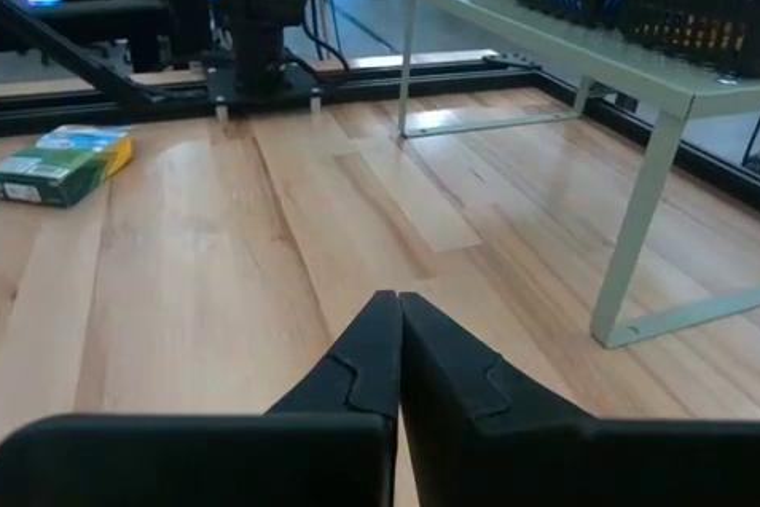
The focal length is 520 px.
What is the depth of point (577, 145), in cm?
54.0
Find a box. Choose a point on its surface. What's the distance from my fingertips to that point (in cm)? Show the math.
Where the fingertips would meet: at (405, 312), depth ≈ 10.9 cm
Box: at (50, 174), depth ≈ 40.8 cm
Ahead = object depth − fingertip depth = 40.8 − 10.9 = 29.9 cm
Right of the fingertips ≈ -25.4 cm
Down from the fingertips ≈ -5.8 cm
Distance = √(ahead² + right² + down²) = √(29.9² + (-25.4)² + (-5.8)²) = 39.7 cm
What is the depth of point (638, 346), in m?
0.302
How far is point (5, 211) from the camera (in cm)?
41.1
